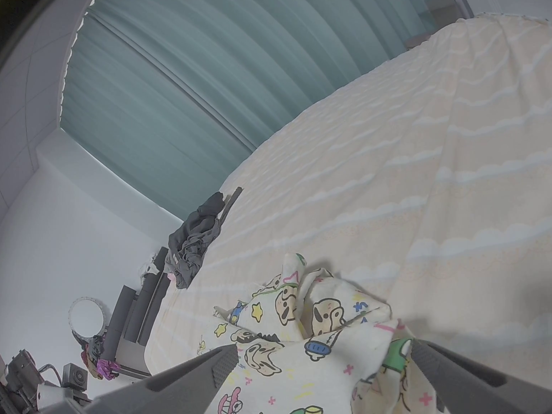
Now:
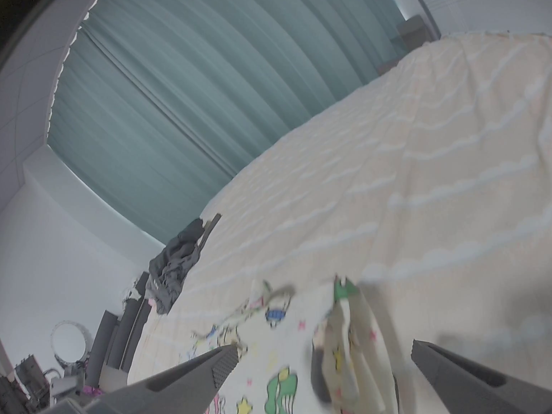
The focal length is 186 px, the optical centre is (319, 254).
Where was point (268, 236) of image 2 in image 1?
[297, 208]
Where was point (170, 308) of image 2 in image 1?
[190, 282]
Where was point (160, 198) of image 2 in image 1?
[179, 174]
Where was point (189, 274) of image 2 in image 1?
[209, 248]
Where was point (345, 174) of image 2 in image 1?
[382, 146]
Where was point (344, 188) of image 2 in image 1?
[382, 160]
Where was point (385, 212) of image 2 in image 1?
[431, 187]
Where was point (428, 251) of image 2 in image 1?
[480, 230]
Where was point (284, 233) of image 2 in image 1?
[316, 205]
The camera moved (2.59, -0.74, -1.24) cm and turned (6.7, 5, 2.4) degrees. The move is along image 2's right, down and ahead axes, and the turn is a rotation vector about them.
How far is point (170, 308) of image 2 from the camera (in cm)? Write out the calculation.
In image 1: (190, 282)
Lens distortion: too large to triangulate
Depth: about 53.0 cm
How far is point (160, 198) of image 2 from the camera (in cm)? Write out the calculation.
In image 1: (179, 174)
Lens distortion: too large to triangulate
Depth: about 158.3 cm
